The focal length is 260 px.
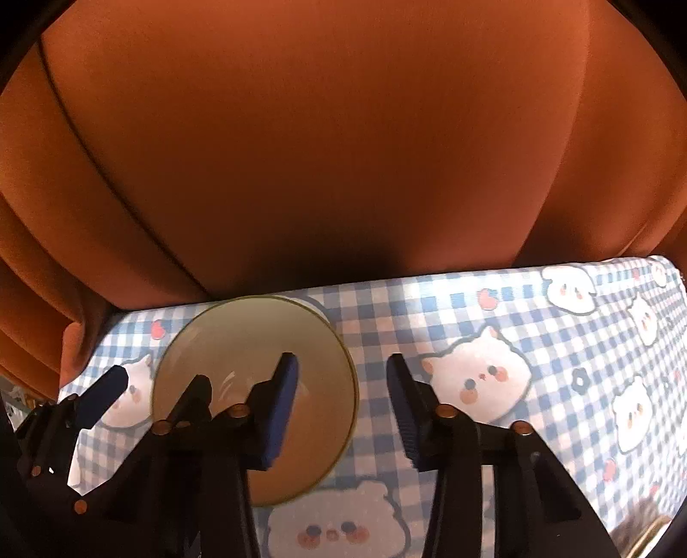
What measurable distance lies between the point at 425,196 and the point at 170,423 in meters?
0.201

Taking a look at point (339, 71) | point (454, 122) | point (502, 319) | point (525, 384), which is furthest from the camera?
point (502, 319)

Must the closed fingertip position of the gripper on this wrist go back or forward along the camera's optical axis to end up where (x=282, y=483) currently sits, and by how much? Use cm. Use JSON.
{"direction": "back", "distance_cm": 2.6}

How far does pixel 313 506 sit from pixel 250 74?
267 mm

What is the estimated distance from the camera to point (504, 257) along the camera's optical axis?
9.61 inches

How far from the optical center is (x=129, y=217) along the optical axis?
147mm

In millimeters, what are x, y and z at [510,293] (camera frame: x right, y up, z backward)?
(173, 1, -231)

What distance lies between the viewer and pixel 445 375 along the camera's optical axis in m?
0.193

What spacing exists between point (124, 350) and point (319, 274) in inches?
9.49

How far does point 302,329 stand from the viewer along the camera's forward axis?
15.5cm

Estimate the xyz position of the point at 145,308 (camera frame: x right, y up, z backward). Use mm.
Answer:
(-226, -17, -244)

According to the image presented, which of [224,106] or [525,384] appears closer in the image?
[224,106]

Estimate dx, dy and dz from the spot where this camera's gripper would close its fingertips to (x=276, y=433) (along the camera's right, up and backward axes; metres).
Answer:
(-0.022, -0.008, 0.056)

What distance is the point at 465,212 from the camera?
19.4 centimetres

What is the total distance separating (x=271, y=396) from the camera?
0.085 metres

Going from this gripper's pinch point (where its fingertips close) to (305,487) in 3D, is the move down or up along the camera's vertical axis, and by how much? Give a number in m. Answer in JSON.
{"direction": "down", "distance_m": 0.053}

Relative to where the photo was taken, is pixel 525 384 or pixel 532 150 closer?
pixel 532 150

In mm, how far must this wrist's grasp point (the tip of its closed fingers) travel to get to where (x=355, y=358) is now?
81

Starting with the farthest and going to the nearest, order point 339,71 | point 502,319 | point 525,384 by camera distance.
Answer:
point 502,319 → point 525,384 → point 339,71

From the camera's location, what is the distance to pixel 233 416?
0.241ft

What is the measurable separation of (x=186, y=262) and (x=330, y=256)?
13.0 centimetres

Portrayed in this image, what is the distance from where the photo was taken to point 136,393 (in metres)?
0.191

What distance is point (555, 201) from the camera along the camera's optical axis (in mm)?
180

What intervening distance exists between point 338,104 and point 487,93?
94 millimetres

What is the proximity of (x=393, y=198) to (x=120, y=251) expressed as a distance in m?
0.223

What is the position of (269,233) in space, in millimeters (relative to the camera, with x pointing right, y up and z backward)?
(-55, 47, -195)
